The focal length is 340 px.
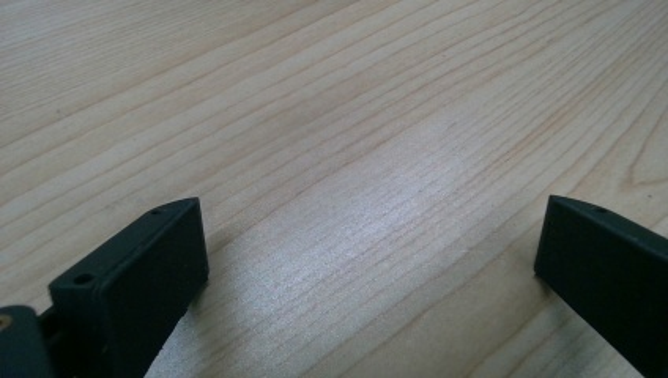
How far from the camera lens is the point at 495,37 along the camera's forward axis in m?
0.167

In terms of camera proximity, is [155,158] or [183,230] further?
[155,158]

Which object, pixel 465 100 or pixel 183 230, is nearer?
pixel 183 230

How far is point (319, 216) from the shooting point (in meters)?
0.123

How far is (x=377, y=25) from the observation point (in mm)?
171

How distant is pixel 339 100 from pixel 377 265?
0.073 meters

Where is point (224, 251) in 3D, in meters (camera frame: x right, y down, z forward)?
(-0.038, 0.021, 0.117)

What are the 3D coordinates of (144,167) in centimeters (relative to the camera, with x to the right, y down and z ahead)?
(-7.3, -0.8, 13.2)

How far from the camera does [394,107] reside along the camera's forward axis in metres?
0.147

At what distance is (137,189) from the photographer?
0.127 m

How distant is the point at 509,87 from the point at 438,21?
5.1cm

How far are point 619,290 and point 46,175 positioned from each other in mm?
180

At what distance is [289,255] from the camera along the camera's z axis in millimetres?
117

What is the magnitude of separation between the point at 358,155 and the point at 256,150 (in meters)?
0.041

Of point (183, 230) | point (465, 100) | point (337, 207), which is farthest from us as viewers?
point (465, 100)

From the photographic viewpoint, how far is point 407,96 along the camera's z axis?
0.491 feet

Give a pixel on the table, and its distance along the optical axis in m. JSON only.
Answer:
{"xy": [315, 95], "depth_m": 0.150}

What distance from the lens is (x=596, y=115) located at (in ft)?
0.477
